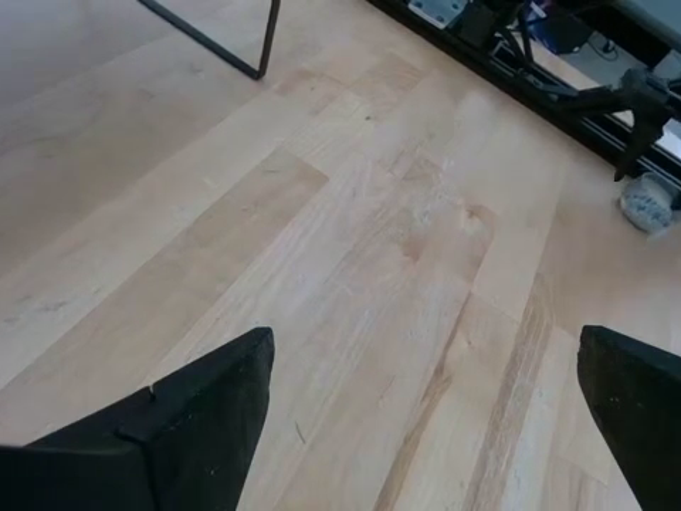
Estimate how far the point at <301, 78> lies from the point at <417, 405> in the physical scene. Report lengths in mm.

306mm

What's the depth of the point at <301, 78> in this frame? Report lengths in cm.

42.9cm

